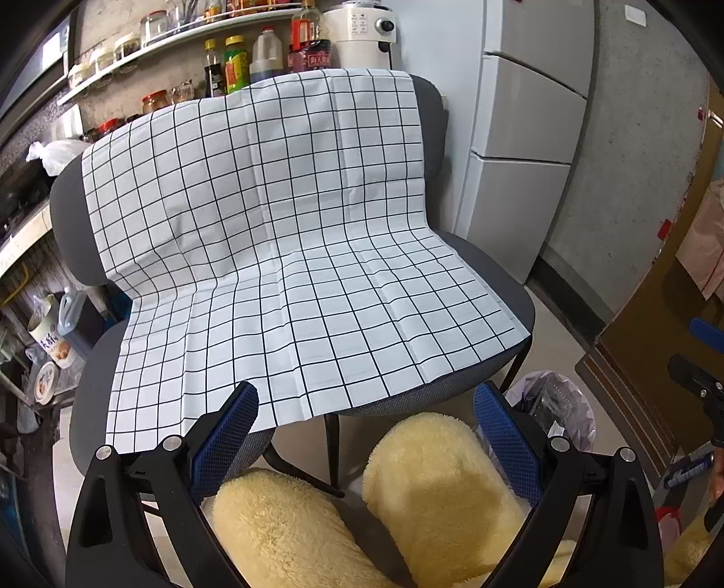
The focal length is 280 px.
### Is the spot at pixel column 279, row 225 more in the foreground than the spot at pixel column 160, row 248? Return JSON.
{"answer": false}

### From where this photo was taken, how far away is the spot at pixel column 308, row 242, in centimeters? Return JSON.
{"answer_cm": 54.6}

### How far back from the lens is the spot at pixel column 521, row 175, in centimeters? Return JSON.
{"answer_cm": 61.7}

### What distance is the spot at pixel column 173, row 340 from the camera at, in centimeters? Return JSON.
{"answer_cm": 38.7}

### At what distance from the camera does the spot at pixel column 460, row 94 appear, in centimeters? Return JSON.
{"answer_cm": 49.5}

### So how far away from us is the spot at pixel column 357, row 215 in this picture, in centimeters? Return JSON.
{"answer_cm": 55.1}

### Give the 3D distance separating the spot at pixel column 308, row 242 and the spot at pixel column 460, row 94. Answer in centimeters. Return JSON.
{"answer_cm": 51.8}

